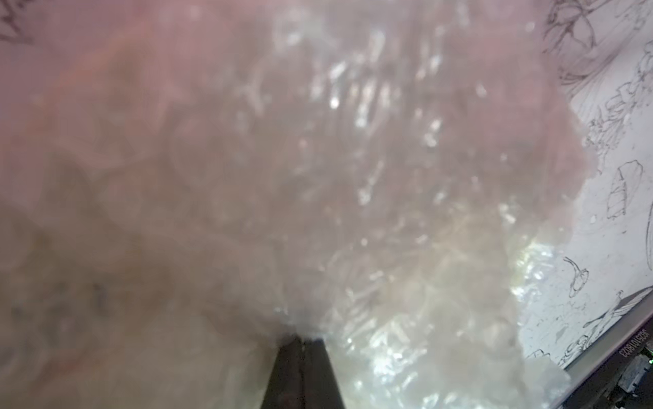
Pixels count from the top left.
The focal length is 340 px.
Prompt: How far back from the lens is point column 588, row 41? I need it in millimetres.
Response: 124 millimetres

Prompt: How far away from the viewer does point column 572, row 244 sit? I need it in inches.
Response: 7.7 inches

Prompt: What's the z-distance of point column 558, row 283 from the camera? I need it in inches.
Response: 8.2 inches

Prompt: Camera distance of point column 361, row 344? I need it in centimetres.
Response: 12.1 centimetres

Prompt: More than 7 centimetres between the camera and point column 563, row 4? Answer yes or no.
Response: yes

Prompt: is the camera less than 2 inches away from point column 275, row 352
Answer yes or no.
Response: no

